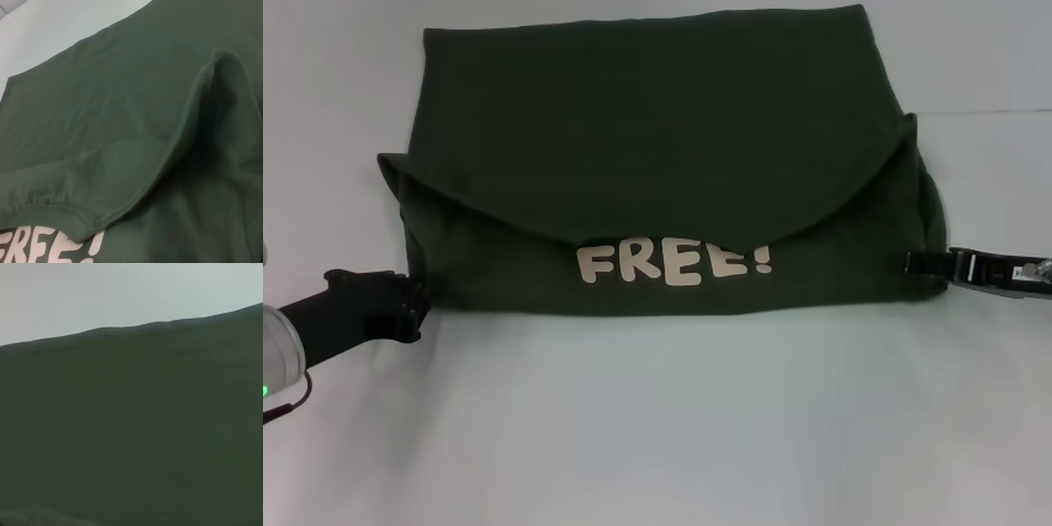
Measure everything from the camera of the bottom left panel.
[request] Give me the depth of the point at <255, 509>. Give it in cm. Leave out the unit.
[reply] 35.3
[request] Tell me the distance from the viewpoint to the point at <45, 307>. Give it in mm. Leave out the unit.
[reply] 620
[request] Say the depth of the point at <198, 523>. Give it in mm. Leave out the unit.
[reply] 342
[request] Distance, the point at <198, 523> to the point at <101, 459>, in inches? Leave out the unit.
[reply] 3.0
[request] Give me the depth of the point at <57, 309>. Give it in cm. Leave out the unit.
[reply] 61.9
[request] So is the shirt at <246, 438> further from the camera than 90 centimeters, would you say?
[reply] No
